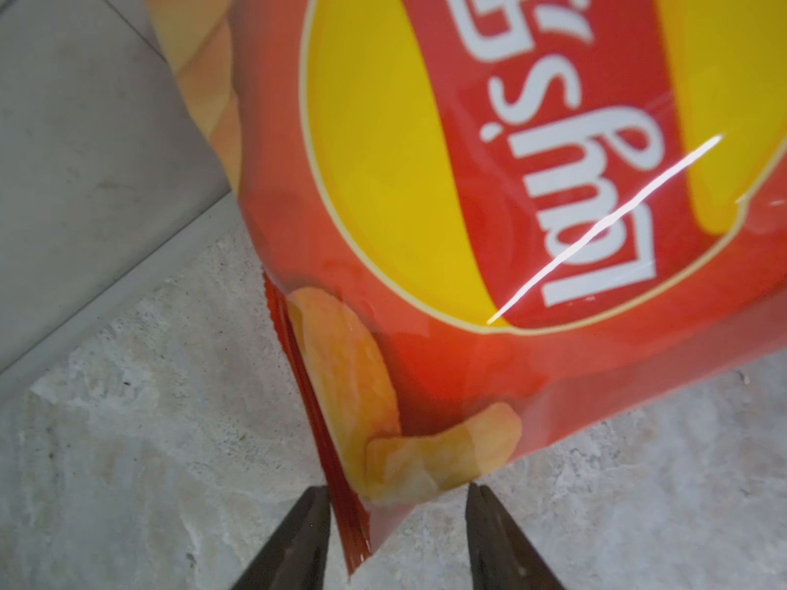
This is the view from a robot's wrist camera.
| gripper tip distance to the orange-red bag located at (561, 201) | 8cm |
